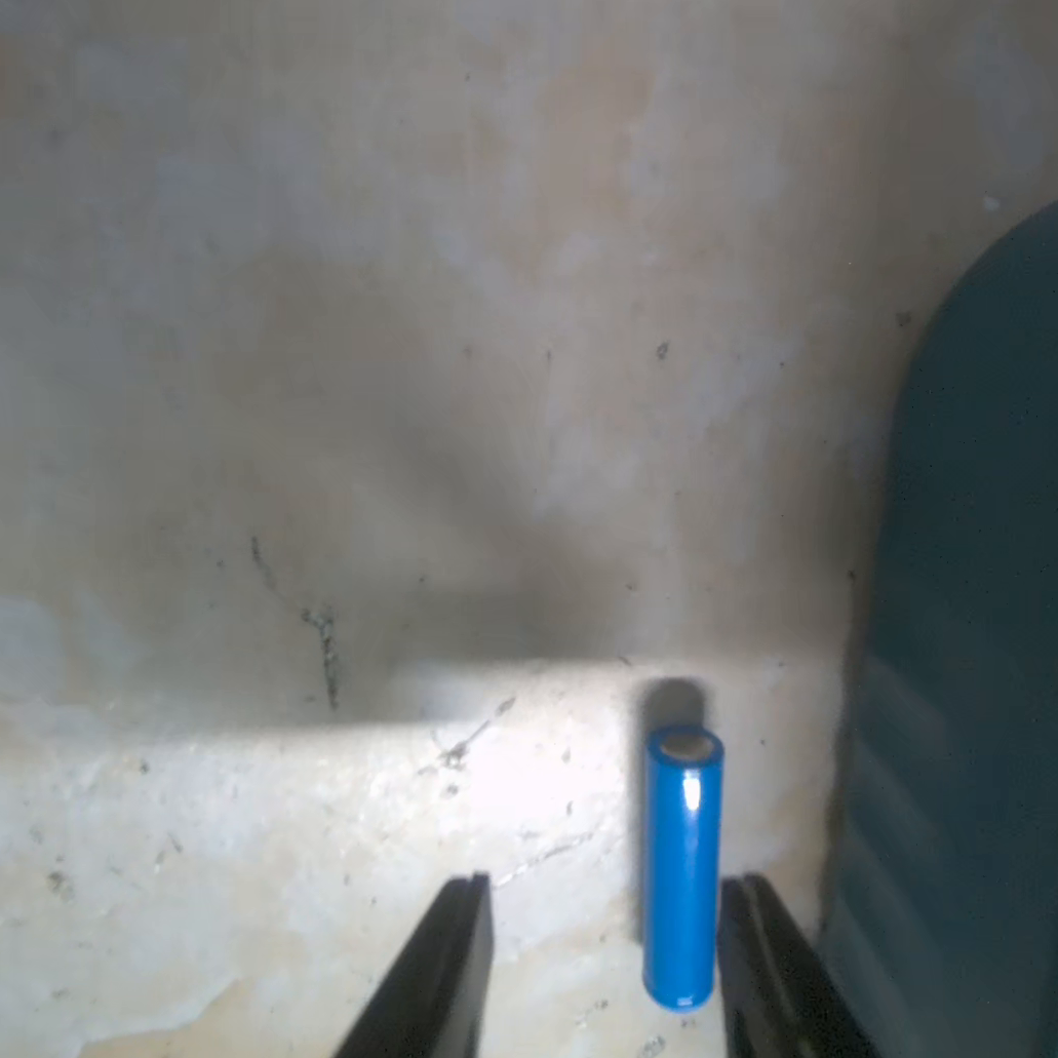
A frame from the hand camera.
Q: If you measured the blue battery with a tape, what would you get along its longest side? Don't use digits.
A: Fifty-one millimetres.
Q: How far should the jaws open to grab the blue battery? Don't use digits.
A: Fourteen millimetres.
